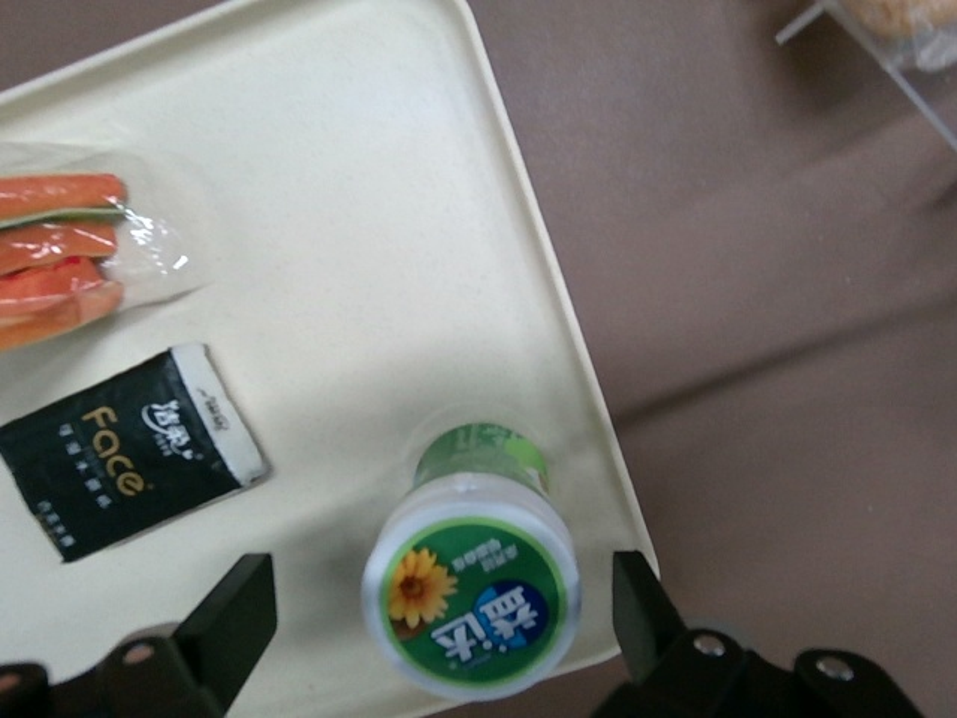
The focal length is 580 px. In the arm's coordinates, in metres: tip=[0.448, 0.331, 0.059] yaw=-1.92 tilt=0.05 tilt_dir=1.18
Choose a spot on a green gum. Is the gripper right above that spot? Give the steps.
Green gum: at (470, 585)
Going straight down, the gripper lands at: (448, 557)
Gap right in the image ≈ 0.007 m
Gap up in the image ≈ 0.001 m
Image right, in the arm's axes = (cos(yaw), sin(yaw)) = (cos(-1.92), sin(-1.92)) = (-0.342, -0.940)
Image up, in the arm's axes = (-sin(yaw), cos(yaw)) = (0.940, -0.342)
Move = gap right × image right + gap up × image up = 0.007 × (-0.342, -0.940) + 0.001 × (0.940, -0.342) = (-0.001, -0.007) m
Goal = tip + move = (0.448, 0.331) + (-0.001, -0.007) = (0.447, 0.324) m
Distance to move = √((-0.001)² + (-0.007)²) = 0.007 m
Lined up (within 0.02 m)? 0.007 < 0.02, so yes
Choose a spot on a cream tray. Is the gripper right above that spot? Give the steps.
Cream tray: at (374, 225)
Going straight down, the gripper lands at: (448, 557)
Gap right in the image ≈ -0.032 m
Gap up in the image ≈ 0.096 m
Image right, in the arm's axes = (cos(yaw), sin(yaw)) = (cos(-1.92), sin(-1.92)) = (-0.342, -0.940)
Image up, in the arm's axes = (-sin(yaw), cos(yaw)) = (0.940, -0.342)
Move = gap right × image right + gap up × image up = -0.032 × (-0.342, -0.940) + 0.096 × (0.940, -0.342) = (0.101, -0.003) m
Goal = tip + move = (0.448, 0.331) + (0.101, -0.003) = (0.549, 0.328) m
Distance to move = √(0.101² + (-0.003)²) = 0.101 m
Lined up (within 0.02 m)? 0.101 ≥ 0.02, so no
